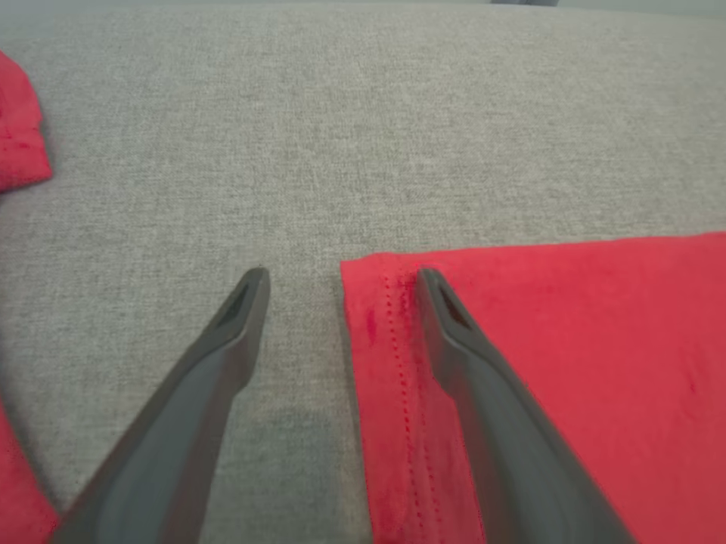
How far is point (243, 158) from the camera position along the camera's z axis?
0.452 ft

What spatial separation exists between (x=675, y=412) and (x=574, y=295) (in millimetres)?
42

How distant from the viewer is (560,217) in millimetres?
139

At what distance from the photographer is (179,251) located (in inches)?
4.70

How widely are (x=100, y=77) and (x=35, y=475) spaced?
157mm

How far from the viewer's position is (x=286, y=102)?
0.501 feet

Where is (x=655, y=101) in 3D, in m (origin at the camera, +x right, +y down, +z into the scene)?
(0.134, -0.078, 0.174)

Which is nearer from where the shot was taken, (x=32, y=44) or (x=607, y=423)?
(x=607, y=423)

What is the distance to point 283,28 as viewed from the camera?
0.176 m

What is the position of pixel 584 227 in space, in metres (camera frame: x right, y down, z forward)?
(0.079, -0.016, 0.139)

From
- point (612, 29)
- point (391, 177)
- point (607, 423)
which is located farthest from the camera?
point (612, 29)

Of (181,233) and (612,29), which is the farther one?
(612,29)

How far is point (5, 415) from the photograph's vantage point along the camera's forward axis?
0.292ft

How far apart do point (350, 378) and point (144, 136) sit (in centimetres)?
12.2

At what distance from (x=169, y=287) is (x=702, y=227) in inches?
7.53

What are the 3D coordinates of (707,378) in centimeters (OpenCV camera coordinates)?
(10.4, 3.2, 11.7)

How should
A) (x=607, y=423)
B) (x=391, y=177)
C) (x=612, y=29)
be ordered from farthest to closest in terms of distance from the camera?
1. (x=612, y=29)
2. (x=391, y=177)
3. (x=607, y=423)

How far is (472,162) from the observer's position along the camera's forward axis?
5.77 inches

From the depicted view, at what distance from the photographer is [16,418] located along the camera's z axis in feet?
0.310

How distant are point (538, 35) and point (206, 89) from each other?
0.548 ft

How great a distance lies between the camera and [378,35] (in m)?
0.179

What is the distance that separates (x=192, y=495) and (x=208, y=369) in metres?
0.022

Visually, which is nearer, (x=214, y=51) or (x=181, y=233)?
(x=181, y=233)
